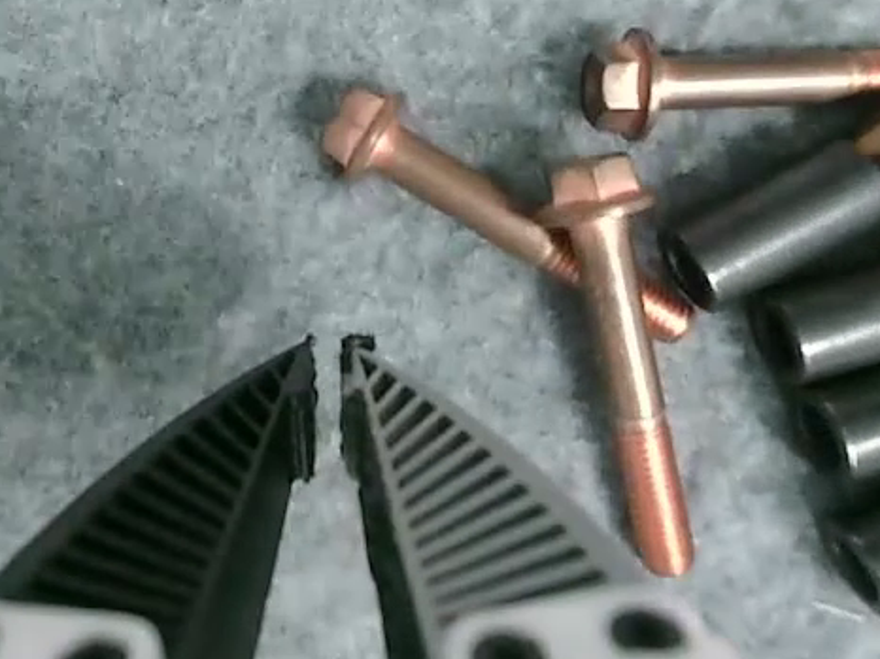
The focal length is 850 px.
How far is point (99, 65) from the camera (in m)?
0.163
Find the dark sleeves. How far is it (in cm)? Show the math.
Position in the image: (786, 223)
Edges: (757, 187), (800, 266)
Apparent size = √((800 − 757)² + (266 − 187)²) = 90 px
Real size ≈ 1.5 cm
Depth = focal length × real size ÷ apparent size = 850 × 1.5 ÷ 90 = 14.2 cm
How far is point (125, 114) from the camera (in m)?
0.162
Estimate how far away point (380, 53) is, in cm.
16.1
